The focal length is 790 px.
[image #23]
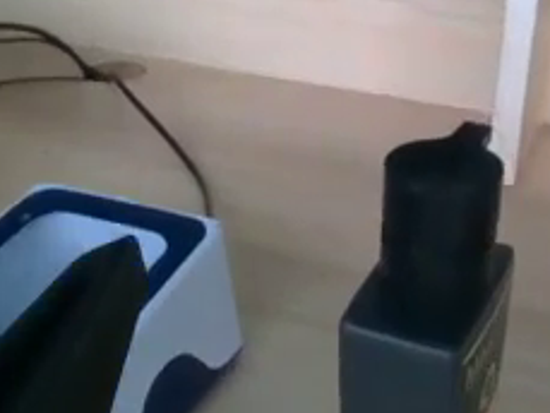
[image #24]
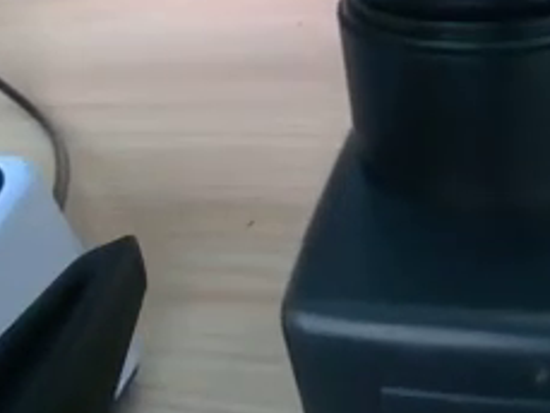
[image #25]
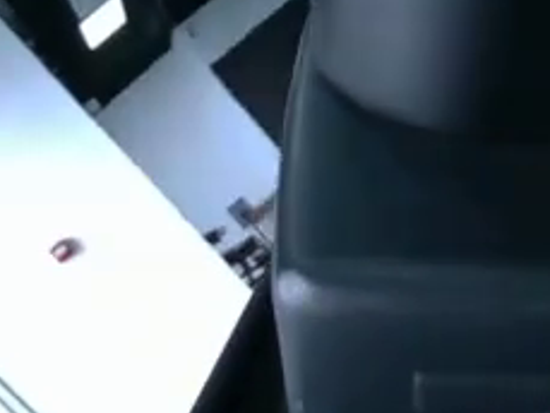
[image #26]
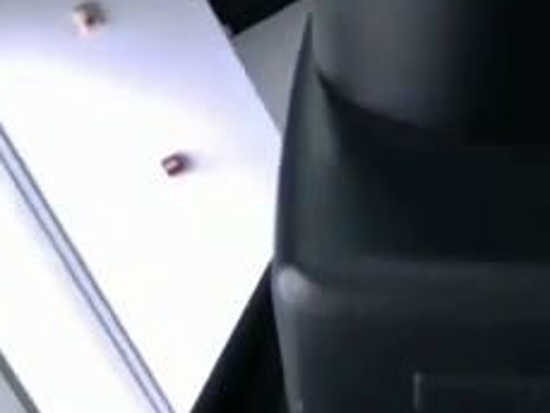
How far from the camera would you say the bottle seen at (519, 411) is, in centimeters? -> 5.7
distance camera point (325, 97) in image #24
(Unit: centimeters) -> 32.3
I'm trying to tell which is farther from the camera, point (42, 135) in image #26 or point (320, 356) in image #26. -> point (42, 135) in image #26
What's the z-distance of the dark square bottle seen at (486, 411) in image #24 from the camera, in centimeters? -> 6.5
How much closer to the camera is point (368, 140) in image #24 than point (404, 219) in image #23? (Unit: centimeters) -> 11.7
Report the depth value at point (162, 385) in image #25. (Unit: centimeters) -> 338.0
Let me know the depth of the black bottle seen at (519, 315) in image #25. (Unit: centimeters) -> 5.3
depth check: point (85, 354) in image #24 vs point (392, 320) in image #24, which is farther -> point (85, 354) in image #24
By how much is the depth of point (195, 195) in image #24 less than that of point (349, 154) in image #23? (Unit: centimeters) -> 22.6
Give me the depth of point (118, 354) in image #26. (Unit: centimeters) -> 339.4
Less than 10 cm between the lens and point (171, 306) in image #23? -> no
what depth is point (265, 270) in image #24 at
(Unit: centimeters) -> 23.9
